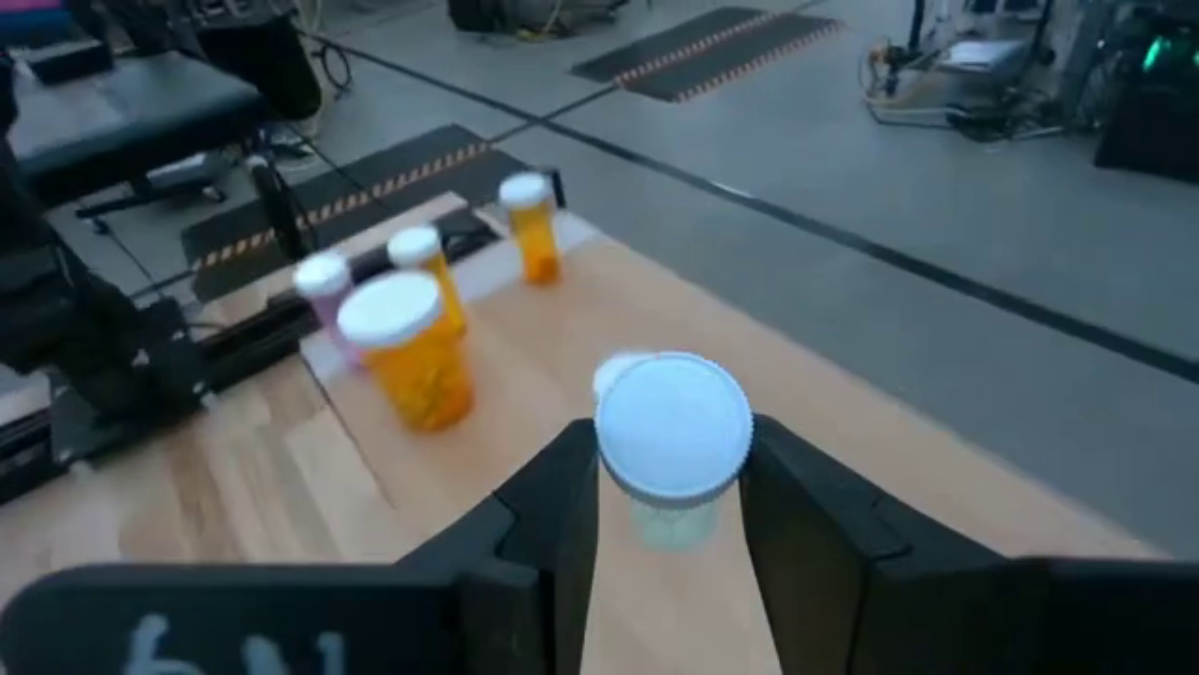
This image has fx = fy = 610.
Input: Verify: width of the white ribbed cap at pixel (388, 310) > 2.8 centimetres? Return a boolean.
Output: True
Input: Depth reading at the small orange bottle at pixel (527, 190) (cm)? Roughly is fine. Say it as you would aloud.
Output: Thirty-four centimetres
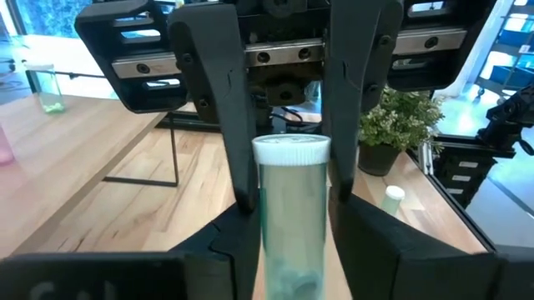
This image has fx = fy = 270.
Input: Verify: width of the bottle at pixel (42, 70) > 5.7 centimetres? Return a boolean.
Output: False
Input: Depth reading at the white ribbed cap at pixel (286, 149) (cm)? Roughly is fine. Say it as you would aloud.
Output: Nine centimetres
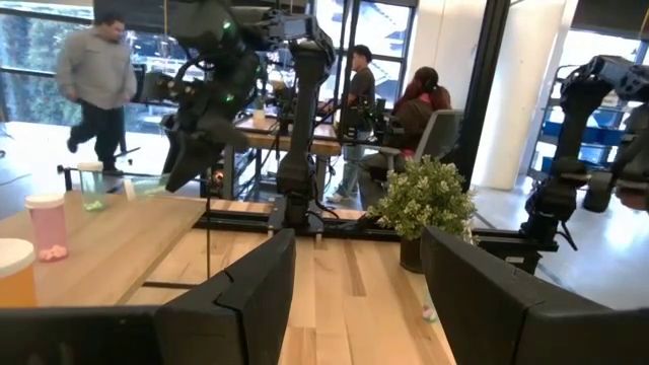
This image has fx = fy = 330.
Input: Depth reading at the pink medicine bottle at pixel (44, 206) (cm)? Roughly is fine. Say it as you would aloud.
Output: Twenty-nine centimetres
